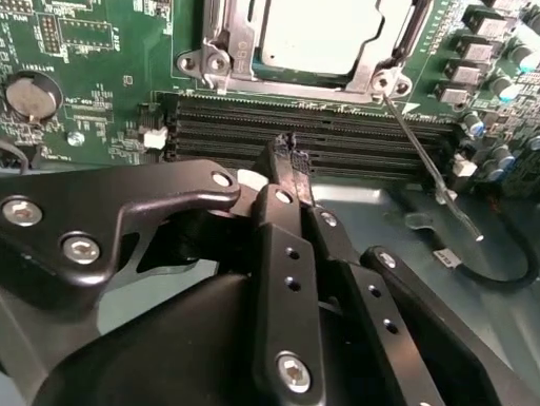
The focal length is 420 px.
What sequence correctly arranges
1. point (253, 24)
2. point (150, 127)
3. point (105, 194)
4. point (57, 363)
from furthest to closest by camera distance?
point (150, 127), point (253, 24), point (105, 194), point (57, 363)

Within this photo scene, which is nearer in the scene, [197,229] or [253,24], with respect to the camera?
[197,229]

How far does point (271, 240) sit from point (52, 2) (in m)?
0.13

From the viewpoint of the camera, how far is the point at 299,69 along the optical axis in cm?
16.8

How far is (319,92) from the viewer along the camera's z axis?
0.604 feet

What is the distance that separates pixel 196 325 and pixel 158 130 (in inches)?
4.79

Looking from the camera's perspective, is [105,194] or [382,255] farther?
[382,255]

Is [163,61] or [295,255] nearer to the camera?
[295,255]

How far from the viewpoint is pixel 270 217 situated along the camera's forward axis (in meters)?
0.11

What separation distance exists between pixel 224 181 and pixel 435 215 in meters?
0.16

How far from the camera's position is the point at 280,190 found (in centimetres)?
12.5

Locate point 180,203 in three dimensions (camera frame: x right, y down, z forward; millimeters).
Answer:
(-21, 0, 98)

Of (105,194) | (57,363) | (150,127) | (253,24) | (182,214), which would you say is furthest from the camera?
(150,127)

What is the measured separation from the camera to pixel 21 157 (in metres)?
0.18

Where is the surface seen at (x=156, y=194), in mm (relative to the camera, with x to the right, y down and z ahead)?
(-26, -2, 93)

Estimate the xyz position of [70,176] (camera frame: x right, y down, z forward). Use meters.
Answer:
(-0.040, -0.005, 0.082)

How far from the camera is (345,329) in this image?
0.09 metres

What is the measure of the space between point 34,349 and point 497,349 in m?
0.19

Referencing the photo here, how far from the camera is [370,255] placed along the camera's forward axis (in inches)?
4.62

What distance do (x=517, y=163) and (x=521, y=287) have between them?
0.07 metres

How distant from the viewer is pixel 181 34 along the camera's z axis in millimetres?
162

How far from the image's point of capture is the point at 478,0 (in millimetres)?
161

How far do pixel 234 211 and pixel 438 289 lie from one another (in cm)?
13.3
